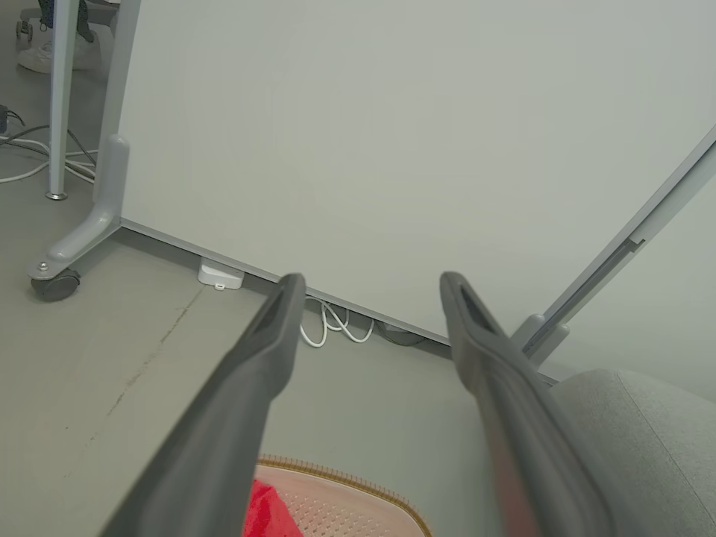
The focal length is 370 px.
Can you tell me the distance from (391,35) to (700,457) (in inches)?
29.01

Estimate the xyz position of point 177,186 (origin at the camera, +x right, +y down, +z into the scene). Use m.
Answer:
(-0.341, -0.156, 0.703)

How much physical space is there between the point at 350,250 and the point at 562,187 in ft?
1.431

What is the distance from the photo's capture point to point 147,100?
2.034ft

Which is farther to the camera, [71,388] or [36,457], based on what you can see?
[71,388]

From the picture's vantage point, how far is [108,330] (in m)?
0.632

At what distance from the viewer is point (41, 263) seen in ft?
1.968

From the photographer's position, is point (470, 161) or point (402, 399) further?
point (402, 399)

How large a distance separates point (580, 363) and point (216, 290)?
3.028 feet

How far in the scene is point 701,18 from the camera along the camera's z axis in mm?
491

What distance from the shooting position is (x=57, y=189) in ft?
2.685

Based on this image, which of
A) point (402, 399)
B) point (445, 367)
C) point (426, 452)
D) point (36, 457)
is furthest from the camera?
point (445, 367)

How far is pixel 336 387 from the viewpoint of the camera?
28.86 inches

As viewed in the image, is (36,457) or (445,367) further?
(445,367)

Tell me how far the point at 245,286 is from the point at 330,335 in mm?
226

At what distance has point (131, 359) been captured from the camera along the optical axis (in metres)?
0.609

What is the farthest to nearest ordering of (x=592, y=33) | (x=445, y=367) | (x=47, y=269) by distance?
(x=445, y=367) > (x=47, y=269) > (x=592, y=33)

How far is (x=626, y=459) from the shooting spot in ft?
1.508

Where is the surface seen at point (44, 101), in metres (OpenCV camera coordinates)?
(-0.966, -0.514, 1.123)

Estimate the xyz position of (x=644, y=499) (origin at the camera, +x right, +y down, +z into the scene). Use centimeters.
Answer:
(35.7, 29.0, 41.6)

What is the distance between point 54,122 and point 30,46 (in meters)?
1.032

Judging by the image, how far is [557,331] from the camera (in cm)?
85.0

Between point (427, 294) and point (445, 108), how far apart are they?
15.69 inches
